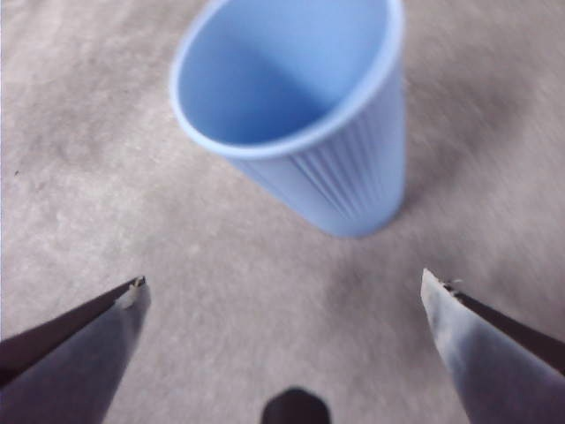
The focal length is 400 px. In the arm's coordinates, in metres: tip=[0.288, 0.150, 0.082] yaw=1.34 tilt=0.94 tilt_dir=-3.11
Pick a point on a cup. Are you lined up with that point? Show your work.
Cup: pixel (287, 87)
Where the gripper would land if lowered straight down: (337, 336)
Offset right in the image ≈ -0.005 m
Offset up in the image ≈ 0.105 m
Image right, in the arm's axes = (cos(yaw), sin(yaw)) = (cos(1.34), sin(1.34)) = (0.229, 0.973)
Image up, in the arm's axes = (-sin(yaw), cos(yaw)) = (-0.973, 0.229)
Move = offset right × image right + offset up × image up = -0.005 × (0.229, 0.973) + 0.105 × (-0.973, 0.229) = (-0.103, 0.019) m
Target = tip + move = (0.288, 0.150) + (-0.103, 0.019) = (0.185, 0.169) m
Length of the move = √((-0.103)² + 0.019²) = 0.105 m
Lined up (within 0.02 m)? 0.105 ≥ 0.02, so no
